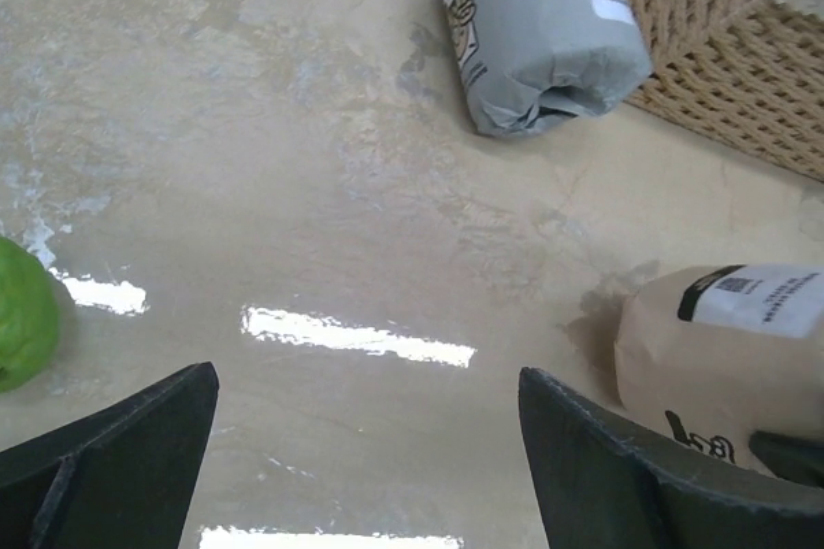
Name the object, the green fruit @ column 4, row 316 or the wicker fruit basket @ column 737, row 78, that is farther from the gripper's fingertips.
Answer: the wicker fruit basket
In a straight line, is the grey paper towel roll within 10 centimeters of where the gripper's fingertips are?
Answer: no
